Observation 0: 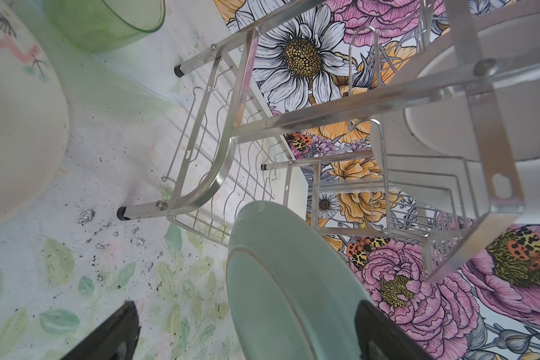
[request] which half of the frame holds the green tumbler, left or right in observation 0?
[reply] Left.
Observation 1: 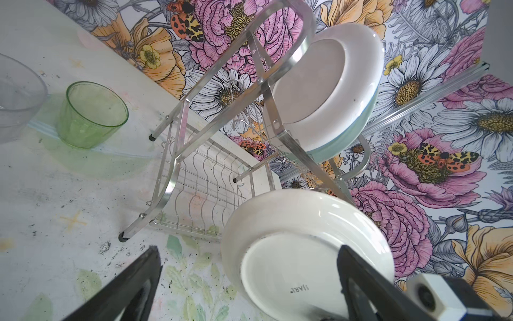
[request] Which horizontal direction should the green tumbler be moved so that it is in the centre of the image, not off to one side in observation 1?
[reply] Right.
